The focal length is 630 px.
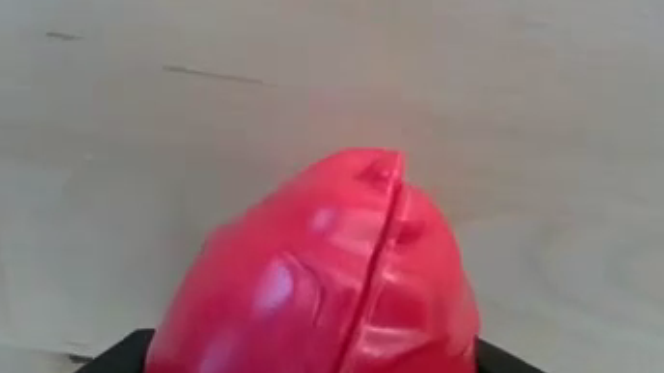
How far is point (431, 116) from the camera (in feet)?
0.331

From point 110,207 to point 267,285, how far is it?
0.169ft

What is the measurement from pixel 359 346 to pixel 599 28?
0.057 m

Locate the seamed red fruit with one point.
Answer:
(309, 364)

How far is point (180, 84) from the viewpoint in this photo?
99mm

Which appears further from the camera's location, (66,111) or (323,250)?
(66,111)

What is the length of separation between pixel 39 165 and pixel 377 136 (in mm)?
59

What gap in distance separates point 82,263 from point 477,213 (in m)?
0.074

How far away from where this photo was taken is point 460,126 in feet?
0.333

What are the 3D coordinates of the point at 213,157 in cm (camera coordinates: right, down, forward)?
(-2.0, -0.5, 10.5)

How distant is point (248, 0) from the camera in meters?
0.093

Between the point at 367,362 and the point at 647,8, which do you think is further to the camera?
the point at 647,8

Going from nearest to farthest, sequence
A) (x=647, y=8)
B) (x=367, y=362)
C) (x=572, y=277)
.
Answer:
(x=367, y=362)
(x=647, y=8)
(x=572, y=277)

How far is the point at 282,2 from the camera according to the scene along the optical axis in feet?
0.305

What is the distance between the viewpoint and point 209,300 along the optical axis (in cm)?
7.4

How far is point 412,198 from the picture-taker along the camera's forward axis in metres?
0.079

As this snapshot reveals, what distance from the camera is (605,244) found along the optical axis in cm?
11.2

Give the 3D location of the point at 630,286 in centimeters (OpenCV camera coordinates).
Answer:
(5.2, 1.8, 11.6)
